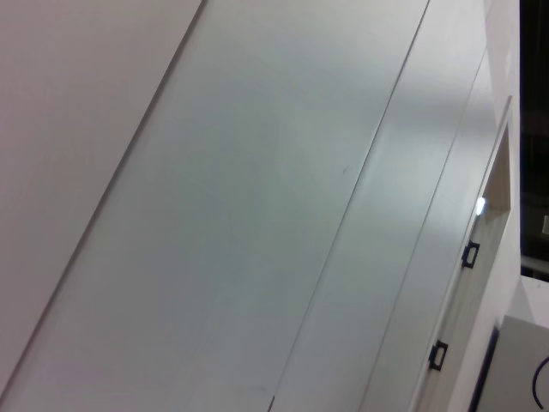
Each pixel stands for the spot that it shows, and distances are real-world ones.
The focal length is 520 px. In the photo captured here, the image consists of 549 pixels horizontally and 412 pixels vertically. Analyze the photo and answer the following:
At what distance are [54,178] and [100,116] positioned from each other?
0.044 meters

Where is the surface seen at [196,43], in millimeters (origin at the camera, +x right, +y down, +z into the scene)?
(-46, -106, 336)

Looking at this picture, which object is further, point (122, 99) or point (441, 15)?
point (441, 15)

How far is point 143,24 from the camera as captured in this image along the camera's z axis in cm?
30.8

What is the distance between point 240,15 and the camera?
35.8 centimetres

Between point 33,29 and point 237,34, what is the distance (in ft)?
0.465

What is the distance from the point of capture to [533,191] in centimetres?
390.4

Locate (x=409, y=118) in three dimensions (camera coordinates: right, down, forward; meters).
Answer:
(0.171, -0.109, 0.638)

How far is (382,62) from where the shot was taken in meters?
0.540

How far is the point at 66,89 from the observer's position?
0.909 ft

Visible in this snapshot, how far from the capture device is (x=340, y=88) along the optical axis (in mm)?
485

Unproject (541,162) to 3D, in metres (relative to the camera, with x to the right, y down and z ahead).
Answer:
(1.872, -0.313, 3.623)

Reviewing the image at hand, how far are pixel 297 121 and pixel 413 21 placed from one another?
0.769 ft

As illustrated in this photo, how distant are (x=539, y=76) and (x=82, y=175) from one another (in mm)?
3245

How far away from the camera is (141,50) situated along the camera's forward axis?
30.9cm

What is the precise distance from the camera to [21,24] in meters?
0.251

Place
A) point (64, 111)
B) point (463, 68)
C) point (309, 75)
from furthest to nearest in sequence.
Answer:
point (463, 68)
point (309, 75)
point (64, 111)

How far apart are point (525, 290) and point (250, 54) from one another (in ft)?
5.794

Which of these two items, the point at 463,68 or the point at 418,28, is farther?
the point at 463,68

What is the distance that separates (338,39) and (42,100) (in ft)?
0.910

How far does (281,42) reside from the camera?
398 millimetres

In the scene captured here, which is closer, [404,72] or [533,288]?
[404,72]

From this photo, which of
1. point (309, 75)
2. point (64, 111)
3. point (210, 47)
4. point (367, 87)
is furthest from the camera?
point (367, 87)
